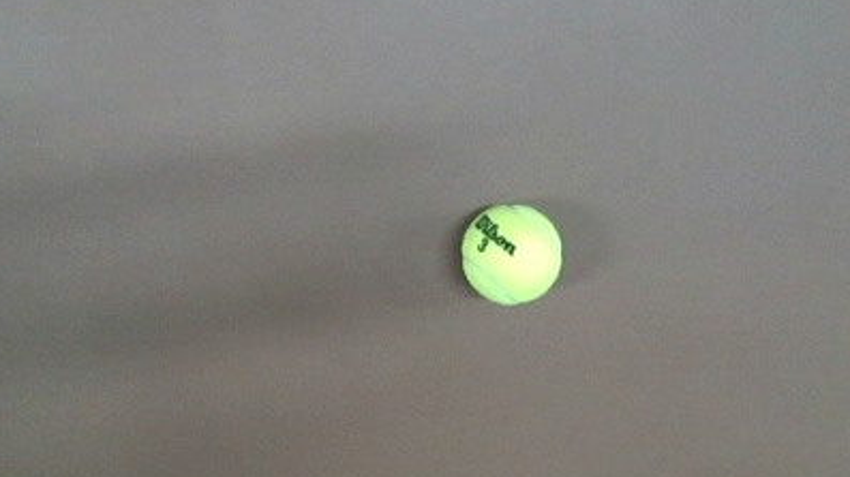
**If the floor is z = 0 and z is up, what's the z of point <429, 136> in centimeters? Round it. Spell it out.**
Zero centimetres

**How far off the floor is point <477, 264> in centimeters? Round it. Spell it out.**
Five centimetres

